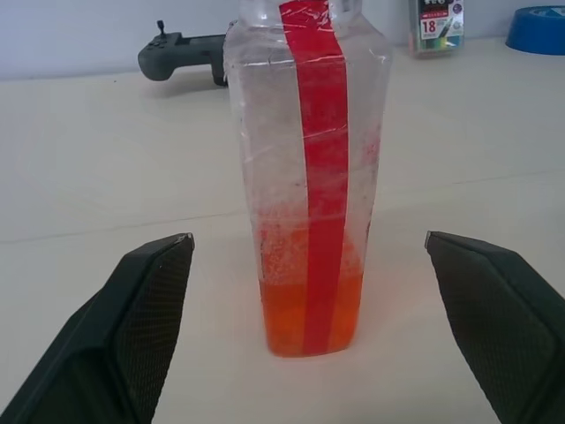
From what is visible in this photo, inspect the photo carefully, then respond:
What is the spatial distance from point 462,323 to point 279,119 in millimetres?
70

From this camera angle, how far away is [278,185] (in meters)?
0.107

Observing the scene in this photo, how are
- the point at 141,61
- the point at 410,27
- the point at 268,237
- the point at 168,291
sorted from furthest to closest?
the point at 410,27 > the point at 141,61 > the point at 268,237 > the point at 168,291

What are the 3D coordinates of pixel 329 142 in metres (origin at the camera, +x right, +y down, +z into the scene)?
(0.012, -0.020, 0.100)

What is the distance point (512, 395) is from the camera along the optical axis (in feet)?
0.214

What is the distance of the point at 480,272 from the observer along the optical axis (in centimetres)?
7.5

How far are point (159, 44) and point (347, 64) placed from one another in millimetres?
409

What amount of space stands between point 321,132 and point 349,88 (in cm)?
1.4

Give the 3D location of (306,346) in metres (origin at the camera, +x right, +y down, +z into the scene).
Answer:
(0.008, 0.057, 0.147)

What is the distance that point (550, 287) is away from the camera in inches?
2.54

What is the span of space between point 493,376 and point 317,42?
0.087 meters

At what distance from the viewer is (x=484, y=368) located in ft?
0.244

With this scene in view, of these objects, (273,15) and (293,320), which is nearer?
(273,15)

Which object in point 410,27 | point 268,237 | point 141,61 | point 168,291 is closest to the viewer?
point 168,291

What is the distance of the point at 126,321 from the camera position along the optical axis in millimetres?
61

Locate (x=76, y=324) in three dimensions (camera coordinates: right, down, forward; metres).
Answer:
(-0.038, 0.020, 0.060)

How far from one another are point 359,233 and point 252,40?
70 mm

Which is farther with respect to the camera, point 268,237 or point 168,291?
point 268,237

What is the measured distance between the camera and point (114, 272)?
71 millimetres

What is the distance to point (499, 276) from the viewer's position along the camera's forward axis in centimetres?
6.9

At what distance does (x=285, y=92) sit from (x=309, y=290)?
0.073 m

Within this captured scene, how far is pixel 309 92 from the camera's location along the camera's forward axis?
0.092 m
